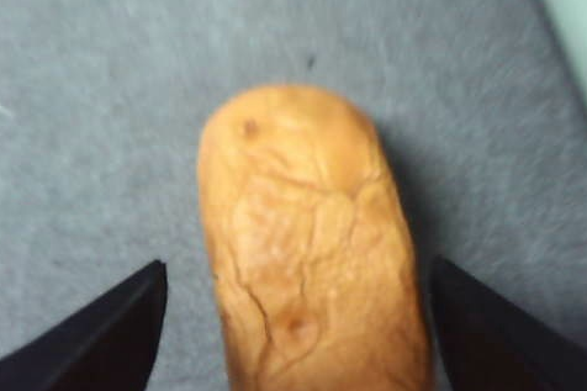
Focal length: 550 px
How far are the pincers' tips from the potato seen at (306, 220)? 1.6 cm
